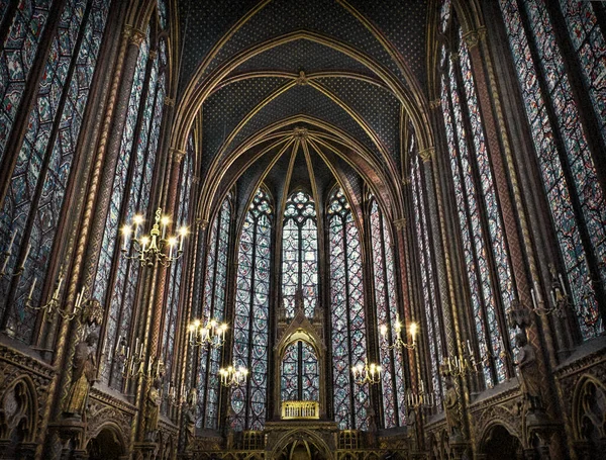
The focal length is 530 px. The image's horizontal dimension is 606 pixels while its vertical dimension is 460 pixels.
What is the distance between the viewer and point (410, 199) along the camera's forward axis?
22.2 m

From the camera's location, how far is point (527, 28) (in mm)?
11875

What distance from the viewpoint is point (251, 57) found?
20531mm

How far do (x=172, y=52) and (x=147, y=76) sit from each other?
9.66 feet

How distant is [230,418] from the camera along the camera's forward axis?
23000 millimetres

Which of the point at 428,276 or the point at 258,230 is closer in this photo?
the point at 428,276

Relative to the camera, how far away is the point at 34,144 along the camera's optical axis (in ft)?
30.2

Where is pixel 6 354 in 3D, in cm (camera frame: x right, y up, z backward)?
(-443, -186, -786)

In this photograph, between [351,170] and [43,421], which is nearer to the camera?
[43,421]

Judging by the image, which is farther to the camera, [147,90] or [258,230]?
[258,230]

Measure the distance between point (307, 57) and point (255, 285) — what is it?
11665 millimetres

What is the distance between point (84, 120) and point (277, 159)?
16.6 meters

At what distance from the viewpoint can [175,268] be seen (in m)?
19.0

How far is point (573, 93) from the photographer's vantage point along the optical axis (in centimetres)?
959

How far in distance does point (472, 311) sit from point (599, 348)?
6421 millimetres

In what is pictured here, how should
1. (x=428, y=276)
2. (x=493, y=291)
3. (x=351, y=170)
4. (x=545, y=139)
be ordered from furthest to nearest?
(x=351, y=170), (x=428, y=276), (x=493, y=291), (x=545, y=139)

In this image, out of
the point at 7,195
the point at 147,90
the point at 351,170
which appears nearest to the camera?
the point at 7,195

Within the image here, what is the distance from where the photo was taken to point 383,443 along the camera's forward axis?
70.6 feet

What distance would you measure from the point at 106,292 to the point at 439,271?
960 centimetres

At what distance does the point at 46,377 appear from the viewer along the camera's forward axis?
9.08 m

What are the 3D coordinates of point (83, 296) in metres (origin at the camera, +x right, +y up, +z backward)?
(-4.21, -1.28, -10.07)

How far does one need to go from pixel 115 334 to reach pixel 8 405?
5097 millimetres

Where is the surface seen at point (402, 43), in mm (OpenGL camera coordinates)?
(3645, 6809, -19266)
